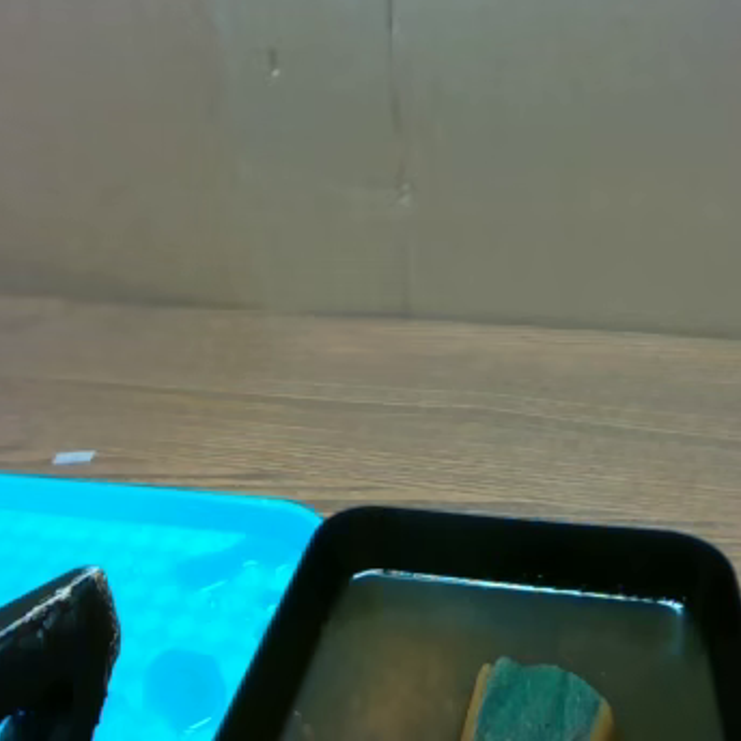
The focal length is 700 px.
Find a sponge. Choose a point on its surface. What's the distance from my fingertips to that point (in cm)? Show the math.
Where the fingertips would meet: pixel (444, 607), depth ≈ 9.5 cm
Sponge: pixel (535, 705), depth ≈ 25.4 cm
Forward = object depth - fingertip depth = 25.4 - 9.5 = 15.9 cm
Right of the fingertips ≈ 3.3 cm
Down from the fingertips ≈ 9.5 cm
Total distance = sqrt(forward^2 + right^2 + down^2) = sqrt(15.9^2 + 3.3^2 + 9.5^2) = 18.8 cm
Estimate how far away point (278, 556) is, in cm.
36.3
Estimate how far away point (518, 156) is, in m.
0.573
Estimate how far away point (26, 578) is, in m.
0.355
